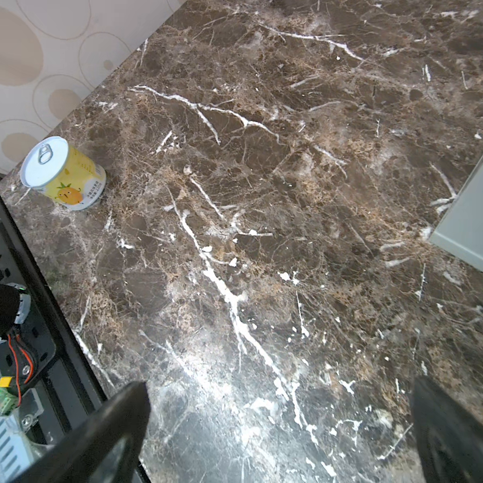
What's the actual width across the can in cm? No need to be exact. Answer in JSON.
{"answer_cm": 7}
